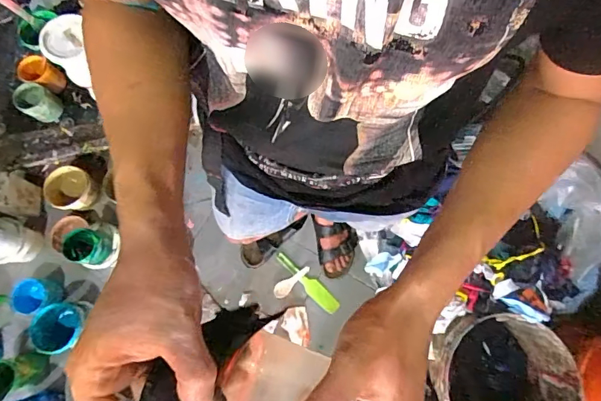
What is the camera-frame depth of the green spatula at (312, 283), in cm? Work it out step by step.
Opposite edges: (280, 250), (334, 313)
True size across the line of sight ≈ 26.2 cm
Size in the image = √((334 - 280)² + (313 - 250)²) = 83 px
Focal length ≈ 440 px
Depth = focal length · true size / size in the image = 440 · 26.2 / 83 = 138.9 cm
